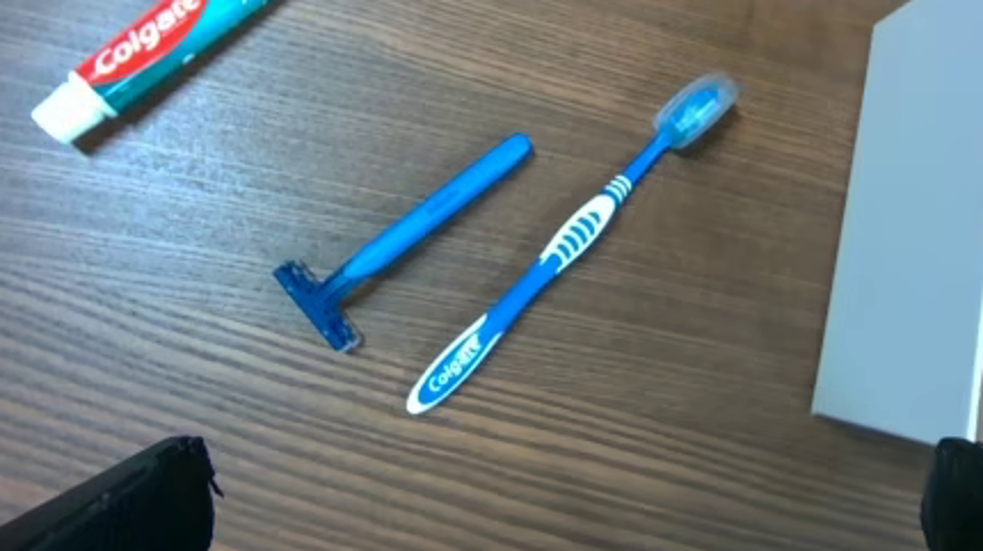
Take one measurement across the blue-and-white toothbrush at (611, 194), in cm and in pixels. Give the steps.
Physical size ≈ 18.5 cm
Edge pixels: (408, 404), (725, 78)
Size in pixels = sqrt((725 - 408)^2 + (404 - 78)^2) = 455 px
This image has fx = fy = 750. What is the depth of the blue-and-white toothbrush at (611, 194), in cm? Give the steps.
Distance = focal length * physical size / size in pixels = 750 * 18.5 / 455 = 30.5 cm
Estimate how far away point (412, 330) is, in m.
0.30
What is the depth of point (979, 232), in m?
0.24
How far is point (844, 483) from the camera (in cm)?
32.0
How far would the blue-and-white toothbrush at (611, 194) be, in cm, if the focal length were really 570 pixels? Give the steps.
Distance = focal length * physical size / size in pixels = 570 * 18.5 / 455 = 23.2 cm
